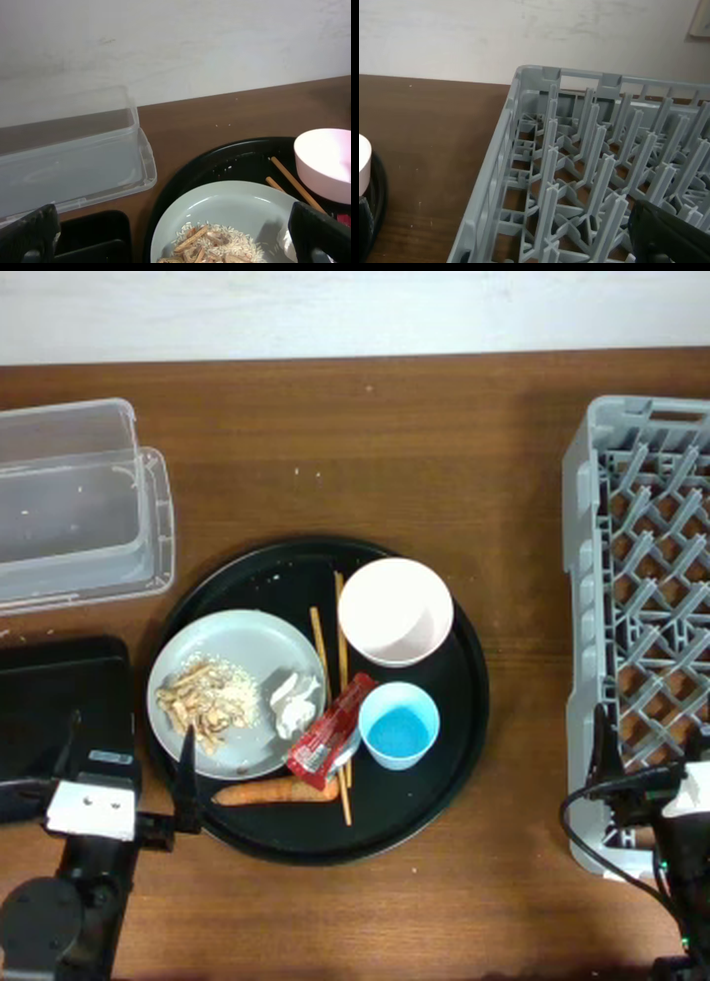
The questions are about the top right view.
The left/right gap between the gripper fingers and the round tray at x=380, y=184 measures five inches left.
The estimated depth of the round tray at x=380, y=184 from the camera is twelve inches.
